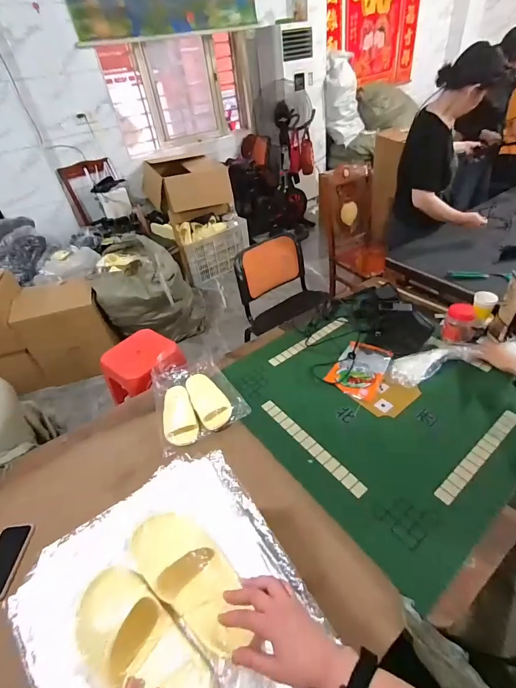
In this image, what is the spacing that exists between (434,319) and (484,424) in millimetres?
576

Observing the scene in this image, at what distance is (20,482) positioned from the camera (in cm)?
102.4

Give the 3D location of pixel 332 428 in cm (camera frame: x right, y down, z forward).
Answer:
(23.3, 25.9, 106.6)

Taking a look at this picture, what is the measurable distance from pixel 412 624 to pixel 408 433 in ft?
1.580

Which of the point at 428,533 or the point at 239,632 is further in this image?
the point at 428,533

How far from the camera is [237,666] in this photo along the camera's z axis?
0.471 meters

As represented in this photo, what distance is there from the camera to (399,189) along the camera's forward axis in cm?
194.0

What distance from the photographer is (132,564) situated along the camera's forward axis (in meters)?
0.588

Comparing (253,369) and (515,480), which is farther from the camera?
(253,369)

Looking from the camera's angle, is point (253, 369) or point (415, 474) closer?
point (415, 474)

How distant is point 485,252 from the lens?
173.1 centimetres

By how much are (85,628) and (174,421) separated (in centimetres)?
64.3

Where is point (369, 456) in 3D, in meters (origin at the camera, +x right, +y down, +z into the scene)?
(0.324, 0.322, 0.987)

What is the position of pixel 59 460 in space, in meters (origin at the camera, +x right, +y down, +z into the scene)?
(-0.597, 0.350, 1.071)

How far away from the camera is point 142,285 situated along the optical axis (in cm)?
217.8

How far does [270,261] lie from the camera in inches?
78.33

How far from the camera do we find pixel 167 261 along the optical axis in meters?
2.264

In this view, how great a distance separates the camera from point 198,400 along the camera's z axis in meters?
1.177

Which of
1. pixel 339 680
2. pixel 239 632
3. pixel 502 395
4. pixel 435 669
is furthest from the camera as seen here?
pixel 502 395

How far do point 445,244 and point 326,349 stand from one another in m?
1.116

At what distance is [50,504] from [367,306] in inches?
52.19

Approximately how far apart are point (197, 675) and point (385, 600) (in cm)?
44.1

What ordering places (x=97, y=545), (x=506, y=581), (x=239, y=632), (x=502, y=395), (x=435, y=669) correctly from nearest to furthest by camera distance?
(x=239, y=632) → (x=97, y=545) → (x=435, y=669) → (x=506, y=581) → (x=502, y=395)
